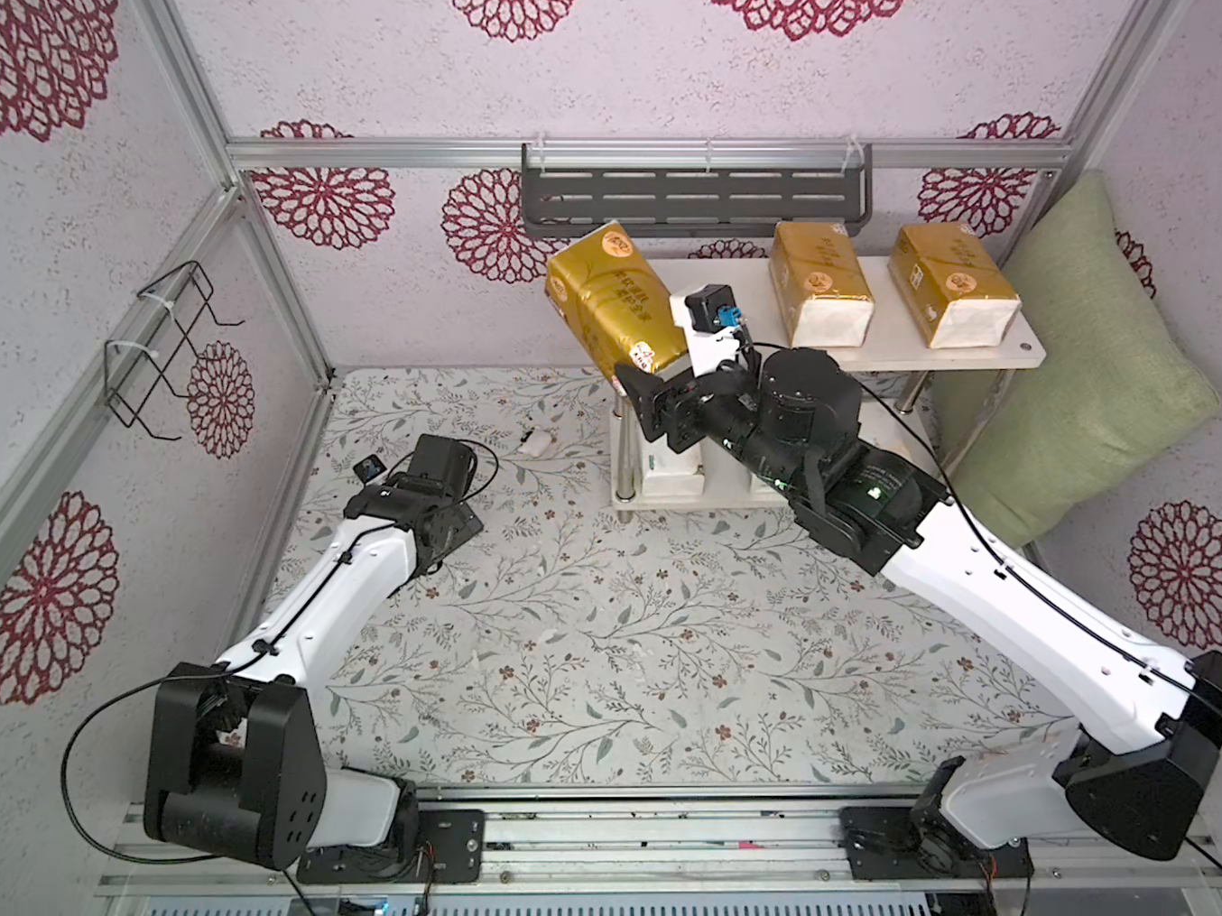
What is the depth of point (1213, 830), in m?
0.764
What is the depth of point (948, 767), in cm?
68.6
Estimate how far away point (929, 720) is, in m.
0.847
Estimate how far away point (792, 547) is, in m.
1.011
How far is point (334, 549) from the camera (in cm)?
55.2
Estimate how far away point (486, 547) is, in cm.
100.4
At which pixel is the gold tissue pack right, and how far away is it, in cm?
(958, 295), 72.2 cm
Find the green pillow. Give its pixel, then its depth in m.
(1117, 382), 0.741 m
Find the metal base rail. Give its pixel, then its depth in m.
(744, 851), 0.766 m
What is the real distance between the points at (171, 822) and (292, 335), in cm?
91.2
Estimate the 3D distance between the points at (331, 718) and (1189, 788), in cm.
84.4
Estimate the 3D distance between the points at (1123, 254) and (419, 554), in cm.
94.6
